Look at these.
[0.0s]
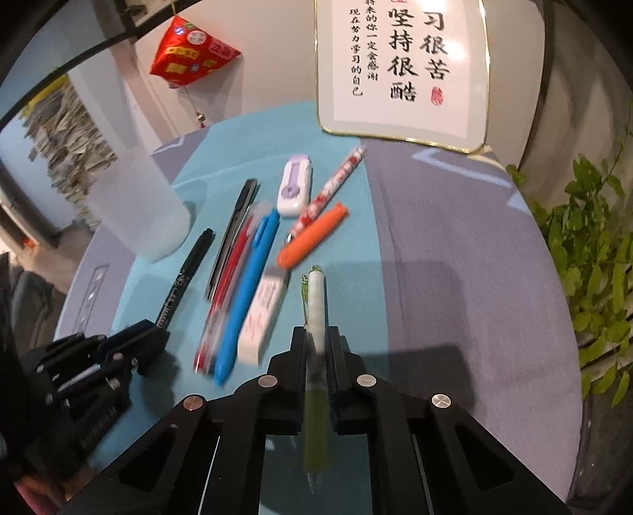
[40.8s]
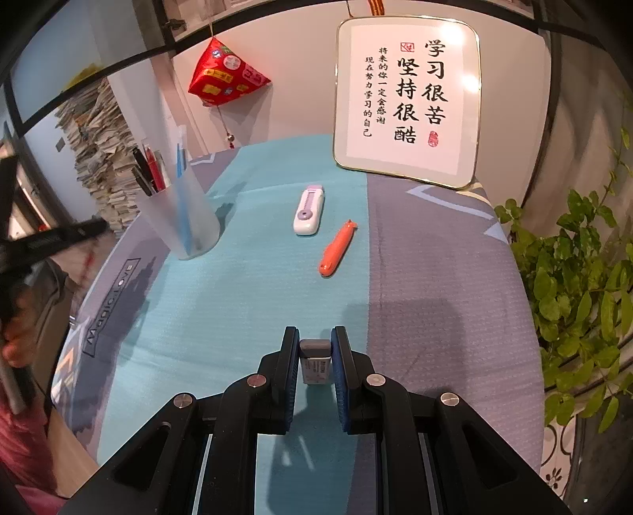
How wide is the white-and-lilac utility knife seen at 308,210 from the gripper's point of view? 2.7 centimetres
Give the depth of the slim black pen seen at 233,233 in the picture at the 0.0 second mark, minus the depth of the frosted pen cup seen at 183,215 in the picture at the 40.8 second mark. -3.2 centimetres
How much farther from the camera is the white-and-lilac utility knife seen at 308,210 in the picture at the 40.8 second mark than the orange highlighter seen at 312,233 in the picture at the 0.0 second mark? 7.9 centimetres
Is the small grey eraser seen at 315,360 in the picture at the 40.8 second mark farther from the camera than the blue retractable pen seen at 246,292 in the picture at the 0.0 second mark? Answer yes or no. No
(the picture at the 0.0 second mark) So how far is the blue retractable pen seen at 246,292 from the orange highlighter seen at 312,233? 6.1 centimetres
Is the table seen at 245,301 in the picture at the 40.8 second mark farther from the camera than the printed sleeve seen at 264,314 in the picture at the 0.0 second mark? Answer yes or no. Yes
